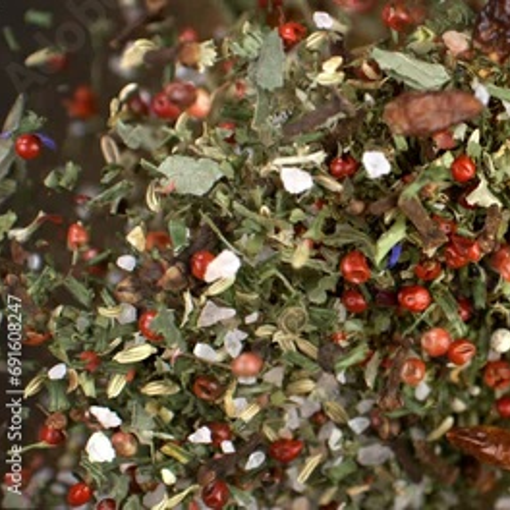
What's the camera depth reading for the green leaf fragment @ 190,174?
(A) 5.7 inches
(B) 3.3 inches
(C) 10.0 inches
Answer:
(C) 10.0 inches
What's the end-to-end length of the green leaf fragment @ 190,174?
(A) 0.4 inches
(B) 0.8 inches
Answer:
(A) 0.4 inches
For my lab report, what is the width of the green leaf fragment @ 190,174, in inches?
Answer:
0.2 inches
